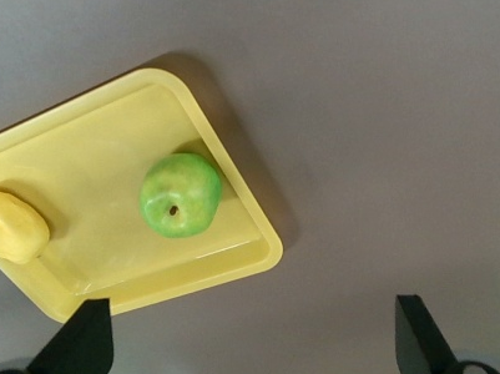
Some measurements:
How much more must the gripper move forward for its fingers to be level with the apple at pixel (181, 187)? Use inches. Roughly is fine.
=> 11 in or so.
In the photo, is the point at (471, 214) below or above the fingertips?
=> In the photo, the point at (471, 214) is above the fingertips.
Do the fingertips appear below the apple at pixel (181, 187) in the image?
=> Yes.
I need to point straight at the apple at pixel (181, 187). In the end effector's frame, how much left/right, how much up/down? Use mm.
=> Move 83 mm to the left and 26 mm down.
